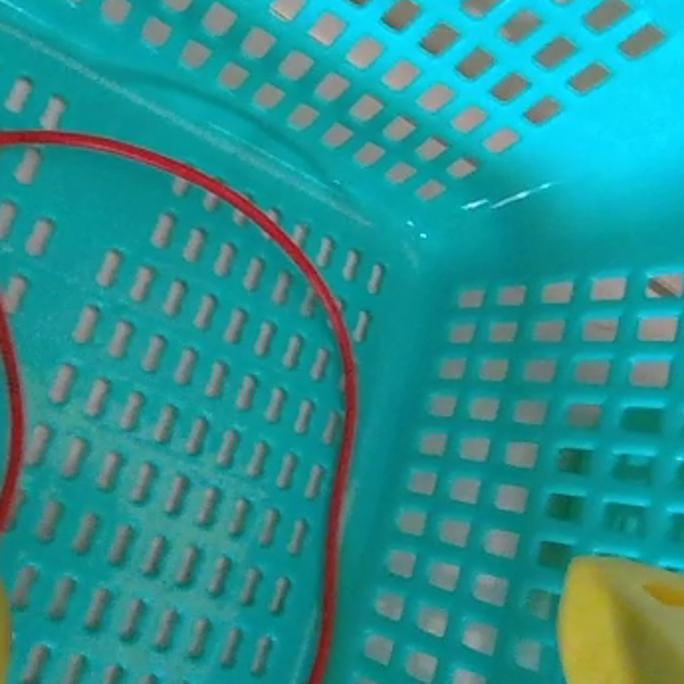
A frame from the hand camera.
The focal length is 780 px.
1. What's the camera depth reading for the teal basket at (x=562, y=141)?
187 mm
2. For alignment with the teal basket, how should the TCP move across and up or down in its own frame?
68 mm to the right, then 28 mm up
